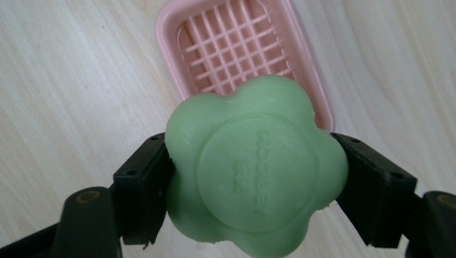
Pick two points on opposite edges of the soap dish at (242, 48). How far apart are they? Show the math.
Physical size ≈ 9.9 cm
Opposite edges: (156, 32), (315, 67)
Size in the image = √((315 − 156)² + (67 − 32)²) = 163 px
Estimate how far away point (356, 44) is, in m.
0.17
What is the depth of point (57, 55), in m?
0.17
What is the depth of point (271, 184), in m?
0.07
